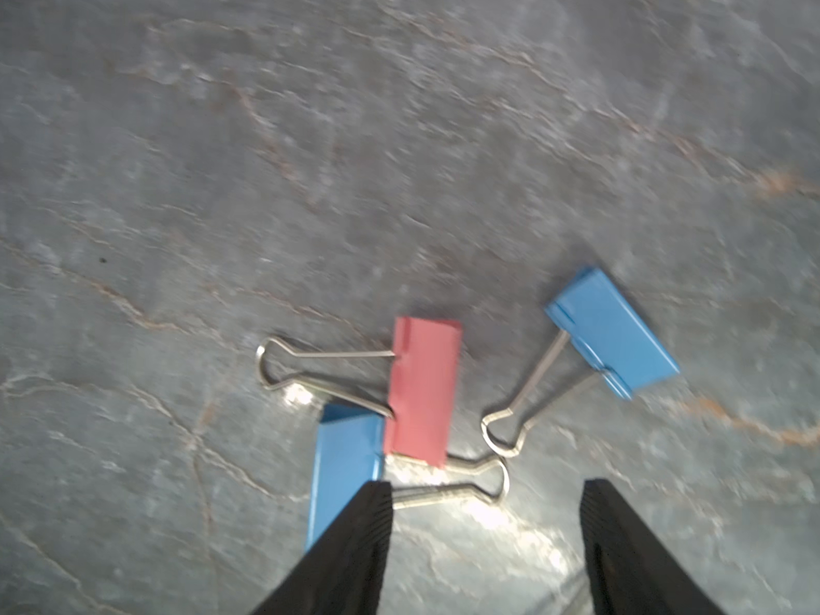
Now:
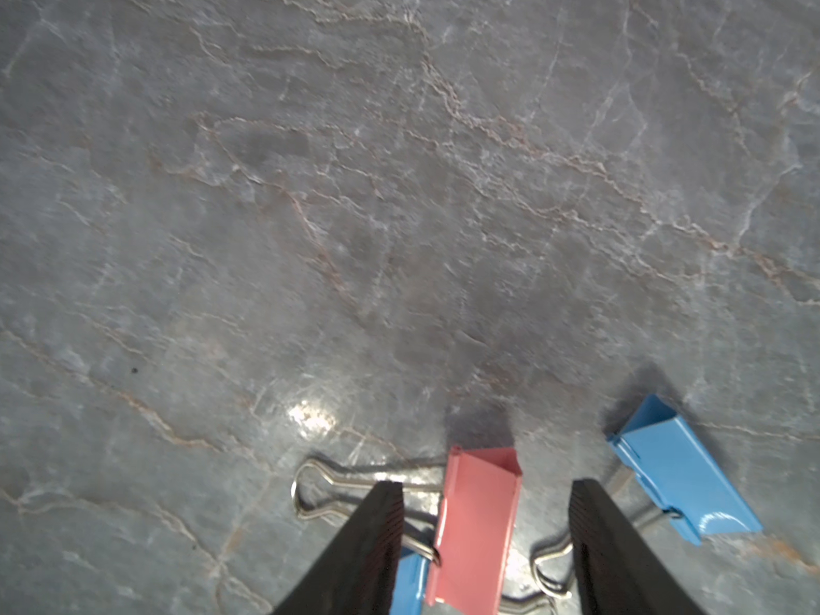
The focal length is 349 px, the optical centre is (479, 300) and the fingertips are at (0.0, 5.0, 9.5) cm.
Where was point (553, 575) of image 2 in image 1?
[502, 435]
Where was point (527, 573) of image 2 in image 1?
[479, 435]
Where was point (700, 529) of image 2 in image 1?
[632, 387]
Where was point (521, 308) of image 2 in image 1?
[459, 191]
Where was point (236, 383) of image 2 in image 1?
[199, 269]
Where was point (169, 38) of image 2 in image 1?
out of view
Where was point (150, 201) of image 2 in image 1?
[105, 101]
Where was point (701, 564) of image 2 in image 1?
[636, 421]
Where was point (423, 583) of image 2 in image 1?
[380, 438]
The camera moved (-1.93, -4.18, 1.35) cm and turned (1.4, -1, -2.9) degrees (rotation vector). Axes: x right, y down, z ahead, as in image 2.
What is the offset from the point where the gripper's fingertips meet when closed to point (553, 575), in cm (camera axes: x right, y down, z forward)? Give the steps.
Same point in image 1: (502, 435)
Lens distortion: small
With the camera's turn undone = (502, 435) rotated by (-1.4, 1, 2.9) degrees = (501, 446)
Disparity in y = 446 - 575 = -129 px
Pixels from centre = 446 - 300 = 146 px
Depth = (focal length * move down - pixels from centre * move ahead) / disparity = (349 * (-4.18) - 146 * 1.35) / (-129) = (-1458.82 - 197.1) / (-129) = -1655.92 / (-129) = 12.8 cm
Right of the camera: about 2.7 cm
Down from the camera: about 9.4 cm
From the fingertips = (right, down, depth) - fingertips = (2.7, 9.4, 12.8) - (0.0, 5.0, 9.5) = (2.7, 4.4, 3.3) cm
Between the fingers? no
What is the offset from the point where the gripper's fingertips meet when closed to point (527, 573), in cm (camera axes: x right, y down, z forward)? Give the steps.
Same point in image 1: (479, 435)
Lens distortion: small
With the camera's turn undone = (479, 435) rotated by (-1.4, 1, 2.9) degrees = (478, 445)
Disparity in y = 445 - 573 = -128 px
Pixels from centre = 445 - 300 = 145 px
Depth = (focal length * move down - pixels from centre * move ahead) / disparity = (349 * (-4.18) - 145 * 1.35) / (-128) = (-1458.82 - 195.75) / (-128) = -1654.57 / (-128) = 12.9 cm
Right of the camera: about 1.8 cm
Down from the camera: about 9.4 cm
From the fingertips = (right, down, depth) - fingertips = (1.8, 9.4, 12.9) - (0.0, 5.0, 9.5) = (1.8, 4.4, 3.4) cm
Between the fingers? no
